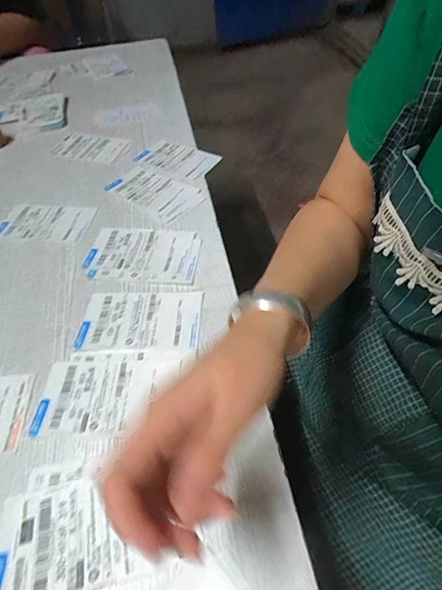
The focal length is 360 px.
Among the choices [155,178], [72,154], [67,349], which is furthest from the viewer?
[72,154]

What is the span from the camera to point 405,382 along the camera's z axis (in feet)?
1.122

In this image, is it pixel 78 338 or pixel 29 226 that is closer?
pixel 78 338

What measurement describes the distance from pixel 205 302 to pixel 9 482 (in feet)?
0.789

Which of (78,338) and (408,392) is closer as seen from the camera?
(408,392)

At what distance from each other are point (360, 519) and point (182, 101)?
0.779 meters

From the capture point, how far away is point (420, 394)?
0.329 m

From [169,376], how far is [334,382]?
0.619 ft

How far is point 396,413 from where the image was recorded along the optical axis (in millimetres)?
342

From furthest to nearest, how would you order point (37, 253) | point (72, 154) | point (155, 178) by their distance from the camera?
point (72, 154)
point (155, 178)
point (37, 253)

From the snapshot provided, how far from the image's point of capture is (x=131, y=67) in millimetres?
868

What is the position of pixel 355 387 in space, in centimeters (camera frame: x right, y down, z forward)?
(14.5, 10.0, 38.7)

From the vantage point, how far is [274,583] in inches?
9.71

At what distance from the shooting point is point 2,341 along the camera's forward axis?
1.258 ft

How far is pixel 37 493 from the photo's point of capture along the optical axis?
11.46 inches

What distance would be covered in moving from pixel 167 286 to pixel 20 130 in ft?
1.657

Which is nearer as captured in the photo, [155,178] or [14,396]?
[14,396]

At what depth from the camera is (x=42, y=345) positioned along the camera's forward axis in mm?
383

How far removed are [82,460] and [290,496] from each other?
0.572 ft

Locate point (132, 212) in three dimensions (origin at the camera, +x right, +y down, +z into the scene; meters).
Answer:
(-0.126, -0.116, 0.509)

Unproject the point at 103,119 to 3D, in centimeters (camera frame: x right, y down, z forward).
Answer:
(-22.8, -34.0, 70.0)

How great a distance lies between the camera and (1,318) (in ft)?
1.333

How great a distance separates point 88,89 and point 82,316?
627 mm
